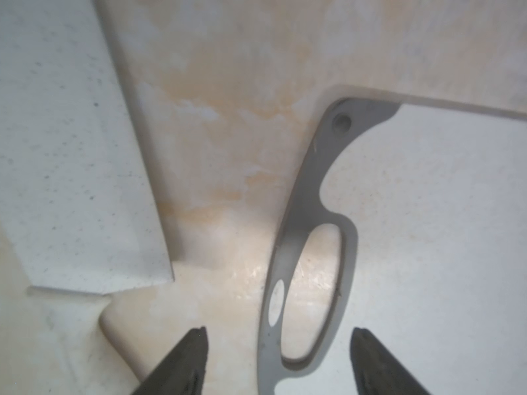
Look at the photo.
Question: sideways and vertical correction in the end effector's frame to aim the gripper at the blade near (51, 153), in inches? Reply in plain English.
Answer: It's 3.5 inches to the left and 2.6 inches up.

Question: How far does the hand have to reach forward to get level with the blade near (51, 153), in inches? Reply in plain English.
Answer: 1.0 inches from the fingertips.

